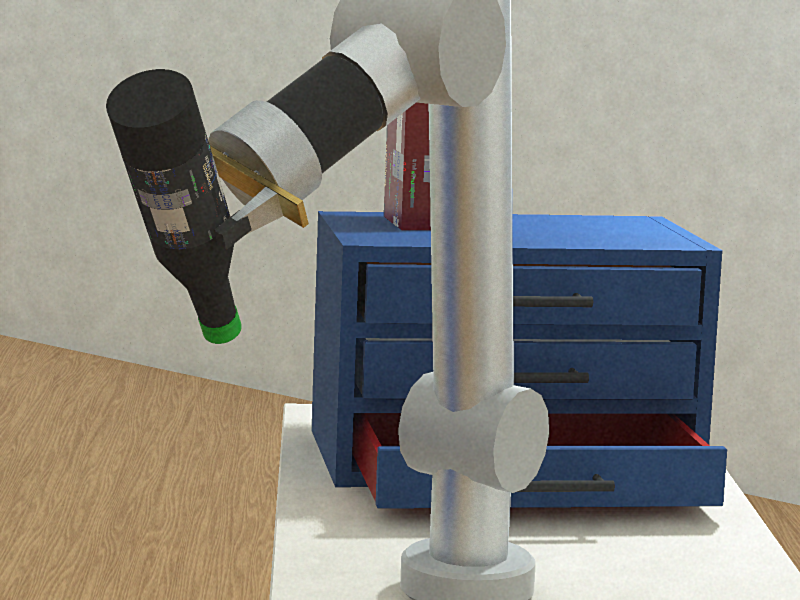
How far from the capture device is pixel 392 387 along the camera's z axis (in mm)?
2165

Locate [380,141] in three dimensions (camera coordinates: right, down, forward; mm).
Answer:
(-49, -402, 5253)

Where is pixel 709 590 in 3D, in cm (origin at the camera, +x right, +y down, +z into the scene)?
(28.4, 26.6, 189.9)

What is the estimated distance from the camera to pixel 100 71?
19.009ft

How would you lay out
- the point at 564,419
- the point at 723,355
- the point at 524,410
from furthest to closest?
the point at 723,355, the point at 564,419, the point at 524,410

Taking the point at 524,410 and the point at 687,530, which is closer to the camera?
the point at 524,410

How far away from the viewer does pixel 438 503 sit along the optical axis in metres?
1.835

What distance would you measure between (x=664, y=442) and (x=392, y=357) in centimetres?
34.1

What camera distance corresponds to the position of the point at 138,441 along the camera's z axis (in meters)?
5.024

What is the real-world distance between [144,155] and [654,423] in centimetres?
106.3

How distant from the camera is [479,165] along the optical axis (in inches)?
68.64

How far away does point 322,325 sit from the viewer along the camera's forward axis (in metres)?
2.317

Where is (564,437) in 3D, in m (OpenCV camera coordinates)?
(0.185, 0.154, 2.324)

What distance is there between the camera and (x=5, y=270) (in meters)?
6.125

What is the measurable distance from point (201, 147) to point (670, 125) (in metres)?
3.439

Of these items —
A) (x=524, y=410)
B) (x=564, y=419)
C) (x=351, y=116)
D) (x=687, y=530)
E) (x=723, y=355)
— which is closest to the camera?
(x=351, y=116)

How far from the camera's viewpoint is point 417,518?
2088 millimetres

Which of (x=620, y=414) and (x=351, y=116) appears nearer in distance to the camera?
(x=351, y=116)

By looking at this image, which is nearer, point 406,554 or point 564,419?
point 406,554

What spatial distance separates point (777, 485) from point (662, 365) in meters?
2.605

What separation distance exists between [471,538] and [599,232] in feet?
1.879

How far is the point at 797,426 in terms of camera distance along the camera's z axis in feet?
15.321

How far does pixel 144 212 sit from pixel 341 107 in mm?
168
